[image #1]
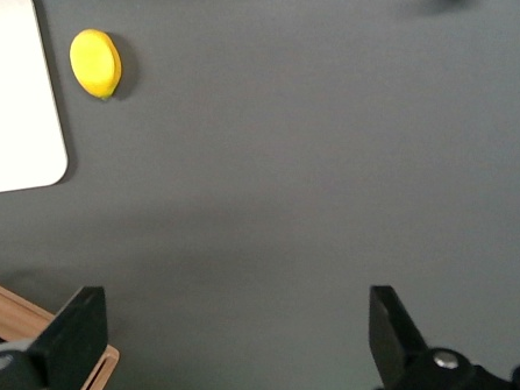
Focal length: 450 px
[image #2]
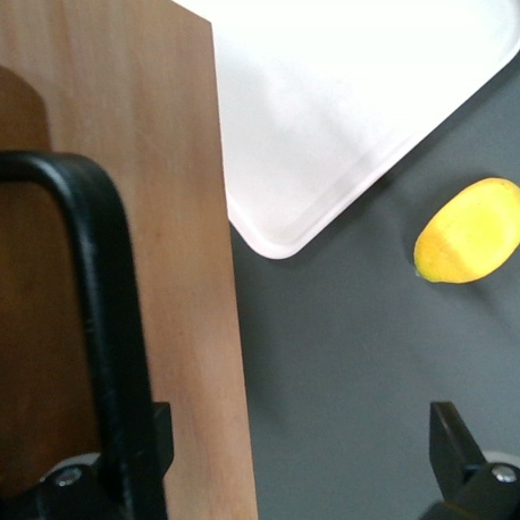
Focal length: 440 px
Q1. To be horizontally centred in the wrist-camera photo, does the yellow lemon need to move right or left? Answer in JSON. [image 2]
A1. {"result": "left"}

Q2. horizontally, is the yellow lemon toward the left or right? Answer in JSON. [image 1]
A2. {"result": "left"}

